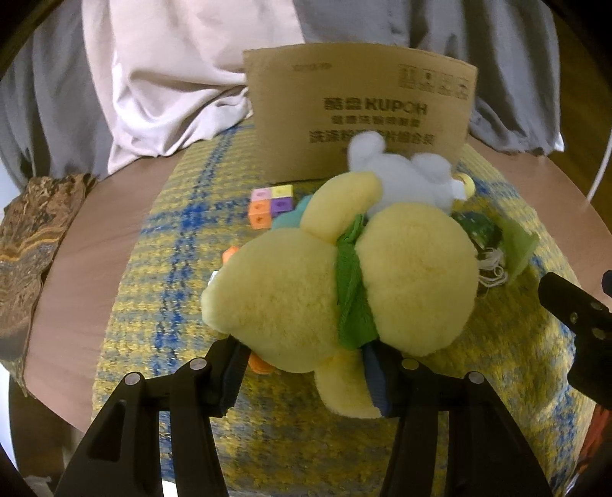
Estimate the camera's range to the spot at pixel (213,355). Measure in centimetres. Answer: 8.2cm
Estimate the camera's range to the spot at pixel (280,324). Measure in centimetres. Answer: 8.7cm
Estimate the camera's range to the yellow plush @ (344,291). Measure in centimetres. Answer: 8.7cm
Estimate the camera's range to the spot at pixel (149,168). Measure in centimetres. Answer: 37.1cm
Estimate the camera's range to the spot at pixel (373,250). Measure in centimetres. Answer: 8.3cm
Estimate the camera's range to the spot at pixel (289,380). Measure in centimetres. Answer: 13.2cm
From where this photo was taken, how far away is the spot at pixel (122,191), in centimetres? Answer: 33.5cm
